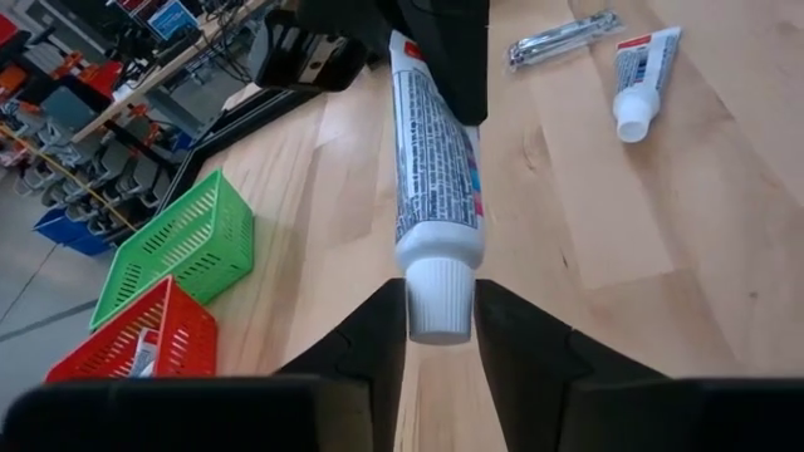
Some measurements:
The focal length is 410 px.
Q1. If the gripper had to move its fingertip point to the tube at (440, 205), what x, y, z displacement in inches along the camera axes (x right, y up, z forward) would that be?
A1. (0.0, 1.0, 0.1)

